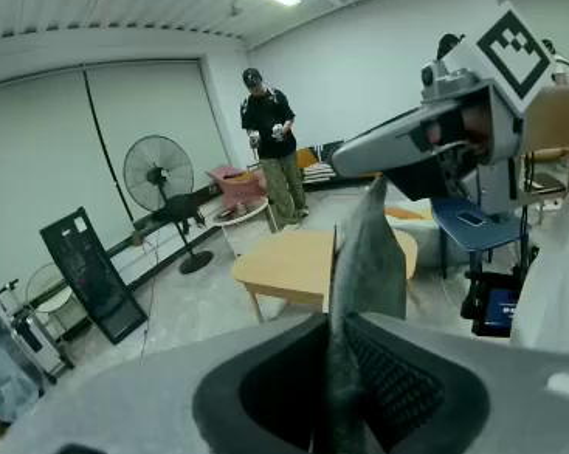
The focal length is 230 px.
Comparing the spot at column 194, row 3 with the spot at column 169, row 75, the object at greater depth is the spot at column 169, row 75.
